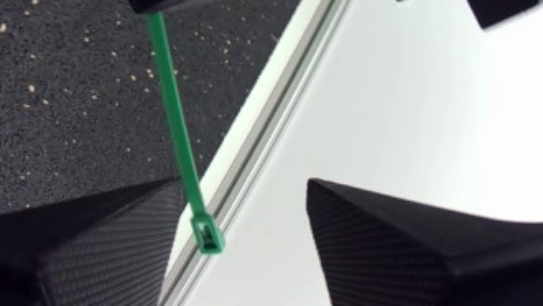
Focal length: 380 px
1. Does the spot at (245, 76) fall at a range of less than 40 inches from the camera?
Yes
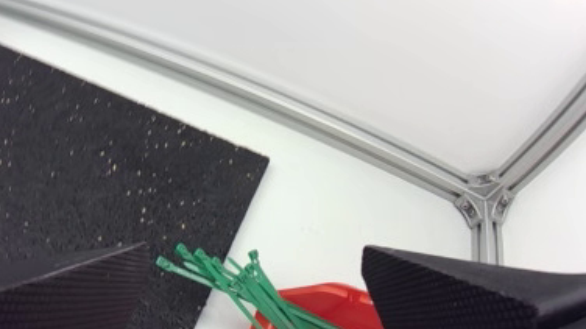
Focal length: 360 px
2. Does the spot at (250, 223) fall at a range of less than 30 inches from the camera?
Yes
